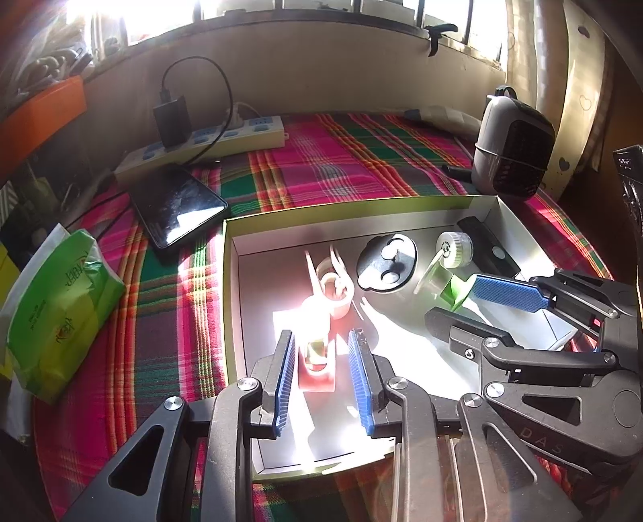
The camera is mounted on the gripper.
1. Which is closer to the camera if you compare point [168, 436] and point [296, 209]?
point [168, 436]
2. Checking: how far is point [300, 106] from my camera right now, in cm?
38.2 centimeters
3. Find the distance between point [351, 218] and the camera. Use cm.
17.3 centimeters
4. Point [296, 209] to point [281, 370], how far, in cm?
10.3 centimeters
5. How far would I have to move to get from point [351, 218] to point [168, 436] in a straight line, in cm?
16.4 centimeters
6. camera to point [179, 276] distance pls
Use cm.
16.4 centimeters
